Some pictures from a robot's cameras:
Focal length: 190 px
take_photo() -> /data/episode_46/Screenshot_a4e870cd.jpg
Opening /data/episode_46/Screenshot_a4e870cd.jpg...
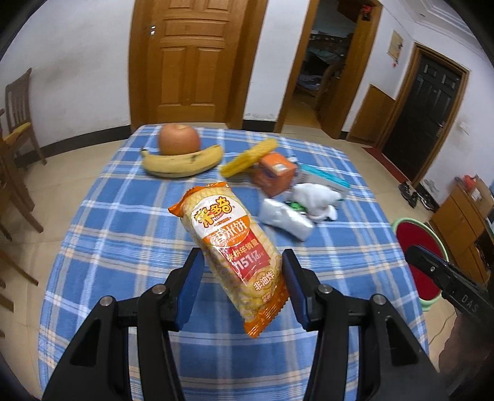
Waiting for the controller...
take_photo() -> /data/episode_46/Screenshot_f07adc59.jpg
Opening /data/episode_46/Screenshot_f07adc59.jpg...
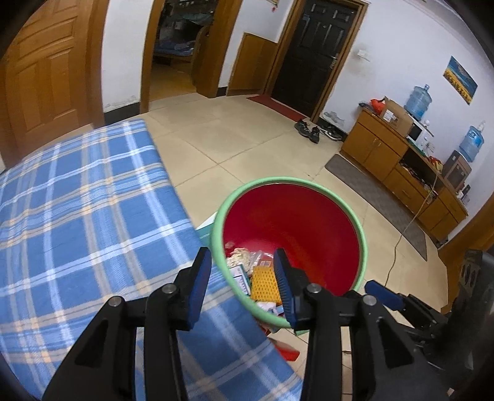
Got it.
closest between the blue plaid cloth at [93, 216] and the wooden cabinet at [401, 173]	blue plaid cloth
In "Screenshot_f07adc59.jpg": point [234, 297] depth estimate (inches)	6
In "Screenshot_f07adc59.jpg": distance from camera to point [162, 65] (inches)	114
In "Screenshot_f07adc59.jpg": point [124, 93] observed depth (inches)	44
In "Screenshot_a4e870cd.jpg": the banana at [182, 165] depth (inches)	10
